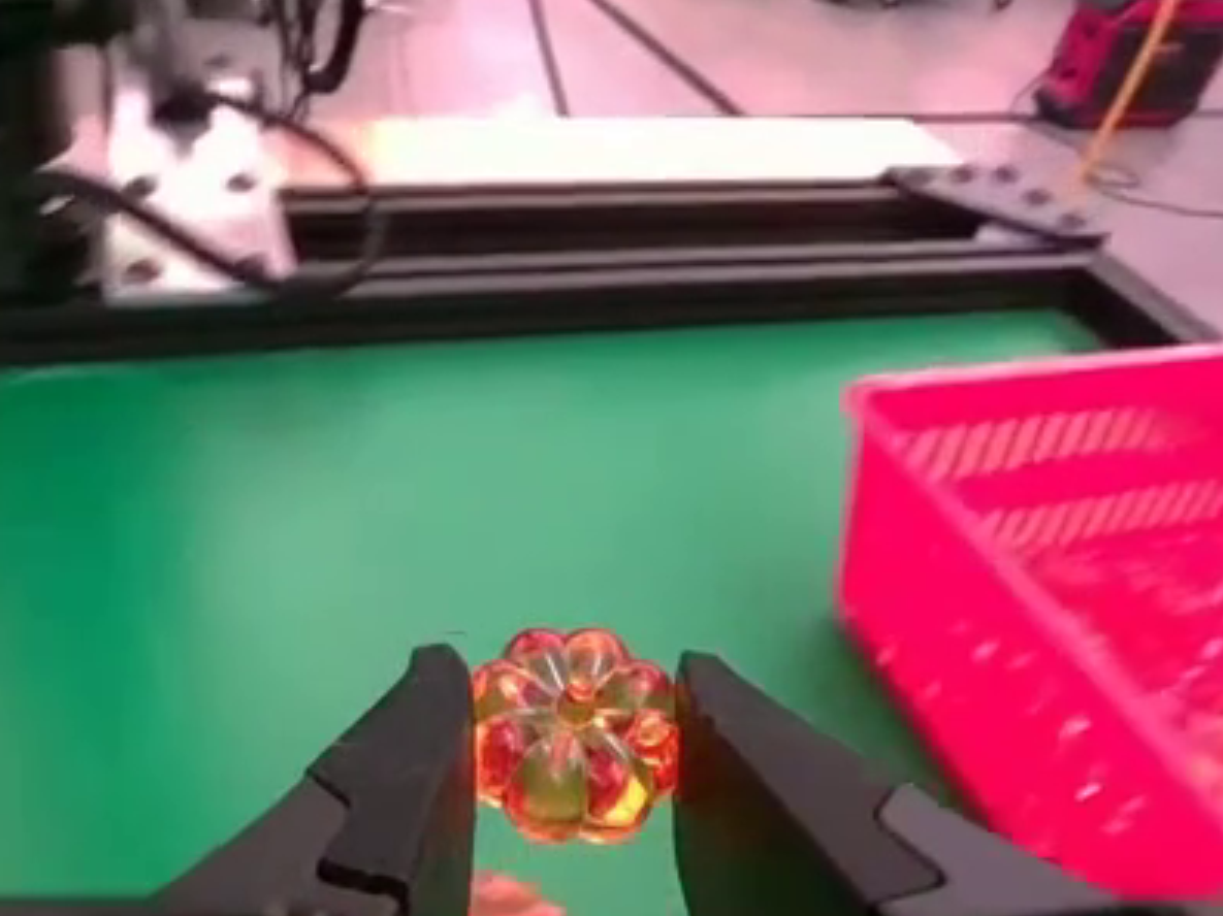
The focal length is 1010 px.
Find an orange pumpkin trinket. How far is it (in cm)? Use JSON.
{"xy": [574, 734], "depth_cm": 9.8}
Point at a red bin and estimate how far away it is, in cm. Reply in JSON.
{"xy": [1165, 586], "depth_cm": 25.5}
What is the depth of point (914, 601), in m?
0.203
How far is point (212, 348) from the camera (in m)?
0.288
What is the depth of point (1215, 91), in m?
3.426
